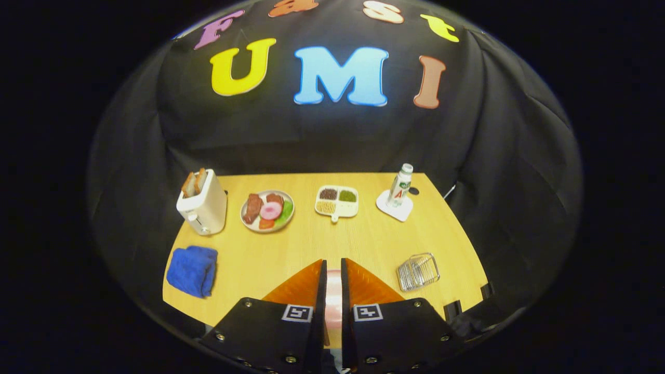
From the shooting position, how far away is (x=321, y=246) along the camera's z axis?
0.46m

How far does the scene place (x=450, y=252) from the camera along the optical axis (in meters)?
0.45

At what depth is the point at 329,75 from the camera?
0.44 meters

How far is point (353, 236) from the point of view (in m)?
0.50

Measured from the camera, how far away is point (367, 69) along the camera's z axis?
0.43 meters

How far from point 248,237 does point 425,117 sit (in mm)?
852

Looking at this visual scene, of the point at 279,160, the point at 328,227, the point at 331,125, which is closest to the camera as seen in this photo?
the point at 328,227

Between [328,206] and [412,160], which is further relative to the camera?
[412,160]

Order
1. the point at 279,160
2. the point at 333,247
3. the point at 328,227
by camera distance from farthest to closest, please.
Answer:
the point at 279,160
the point at 328,227
the point at 333,247

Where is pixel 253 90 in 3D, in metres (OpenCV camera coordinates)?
(-0.301, -0.410, 0.435)

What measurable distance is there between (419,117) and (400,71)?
24.7 cm

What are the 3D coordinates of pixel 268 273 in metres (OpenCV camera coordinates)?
(-0.182, 0.253, 0.364)

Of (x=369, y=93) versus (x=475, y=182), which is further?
(x=475, y=182)

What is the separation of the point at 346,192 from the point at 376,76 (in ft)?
1.74

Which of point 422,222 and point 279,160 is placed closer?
point 422,222

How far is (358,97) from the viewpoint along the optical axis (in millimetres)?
515

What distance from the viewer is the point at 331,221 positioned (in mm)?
542

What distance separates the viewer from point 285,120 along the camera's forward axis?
21.74 inches

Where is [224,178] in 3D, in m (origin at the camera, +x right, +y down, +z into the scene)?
(-0.536, -0.061, 0.660)

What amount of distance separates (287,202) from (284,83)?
0.49 m

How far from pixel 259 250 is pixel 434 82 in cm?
94.3

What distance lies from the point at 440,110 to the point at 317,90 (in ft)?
1.75

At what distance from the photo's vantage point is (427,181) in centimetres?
78.3
